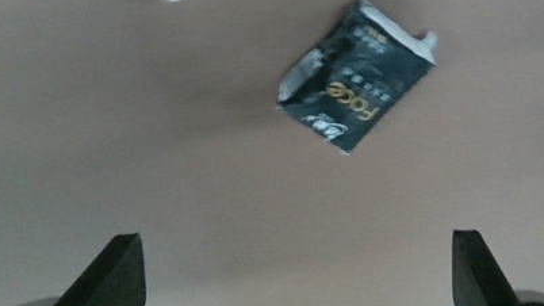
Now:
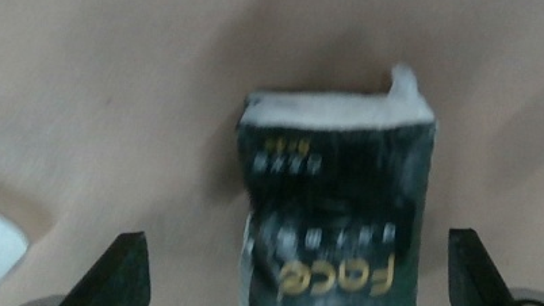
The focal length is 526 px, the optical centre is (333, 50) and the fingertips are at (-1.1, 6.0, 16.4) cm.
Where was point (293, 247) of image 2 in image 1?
[346, 77]
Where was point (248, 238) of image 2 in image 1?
[316, 60]
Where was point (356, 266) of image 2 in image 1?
[362, 102]
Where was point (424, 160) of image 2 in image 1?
[417, 78]
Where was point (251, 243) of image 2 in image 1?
[319, 63]
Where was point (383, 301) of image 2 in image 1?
[358, 124]
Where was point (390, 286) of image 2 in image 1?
[365, 120]
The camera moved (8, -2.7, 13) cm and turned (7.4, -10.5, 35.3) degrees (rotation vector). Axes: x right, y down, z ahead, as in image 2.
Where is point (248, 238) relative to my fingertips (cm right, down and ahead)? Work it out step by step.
Same point in image 1: (316, 60)
Lens distortion: small
Without the rotation = (316, 60) rotated by (-7.4, 10.5, -35.3) degrees = (437, 104)
Disparity in x = 437 - 248 = 189 px
Pixels from centre = 437 - 333 = 104 px
Depth = (focal length * move right - pixels from centre * move ahead) / disparity = (526 * 8 - 104 * 13) / 189 = (4208 - 1352) / 189 = 2856 / 189 = 15.1 cm
Right of the camera = (x - centre x) * depth / focal length = (248 - 333) * 15.1 / 526 = -2.4 cm
Down from the camera = (y - centre y) * depth / focal length = (238 - 50) * 15.1 / 526 = 5.4 cm
From the fingertips = (right, down, depth) - fingertips = (-2.4, 5.4, 15.1) - (-1.1, 6.0, 16.4) = (-1.3, -0.6, -1.3) cm
Between the fingers? yes
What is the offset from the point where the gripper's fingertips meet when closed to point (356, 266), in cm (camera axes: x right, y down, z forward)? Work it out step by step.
Same point in image 1: (362, 102)
Lens distortion: small
Without the rotation = (362, 102) rotated by (-7.4, 10.5, -35.3) degrees = (504, 113)
Disparity in y = 113 - 266 = -153 px
Pixels from centre = 113 - 50 = 63 px
Depth = (focal length * move down - pixels from centre * move ahead) / disparity = (526 * (-2.7) - 63 * 13) / (-153) = (-1420.2 - 819) / (-153) = -2239.2 / (-153) = 14.6 cm
Right of the camera = (x - centre x) * depth / focal length = (356 - 333) * 14.6 / 526 = 0.6 cm
Down from the camera = (y - centre y) * depth / focal length = (266 - 50) * 14.6 / 526 = 6.0 cm
From the fingertips = (right, down, depth) - fingertips = (0.6, 6.0, 14.6) - (-1.1, 6.0, 16.4) = (1.7, 0.0, -1.8) cm
Between the fingers? yes
